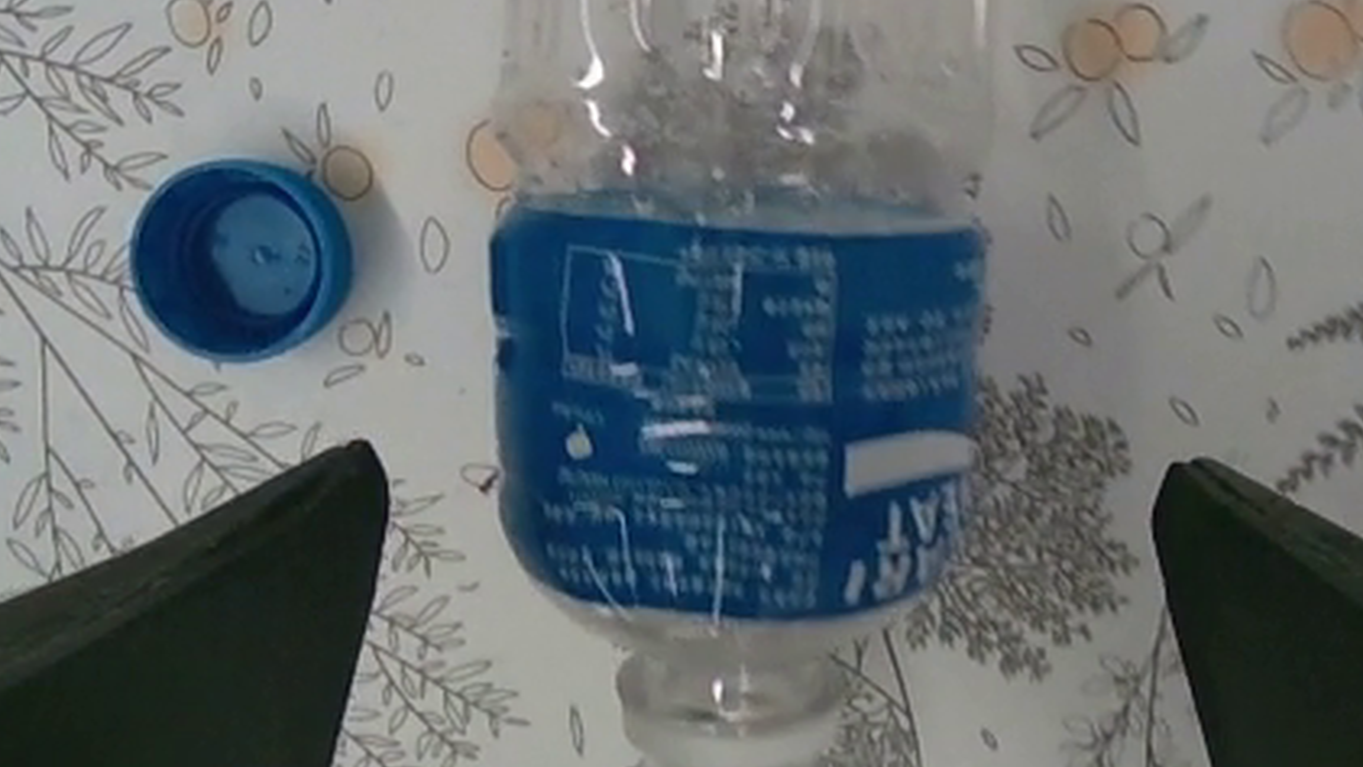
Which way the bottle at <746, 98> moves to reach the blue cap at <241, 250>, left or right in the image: left.
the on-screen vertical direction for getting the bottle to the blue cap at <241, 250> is down
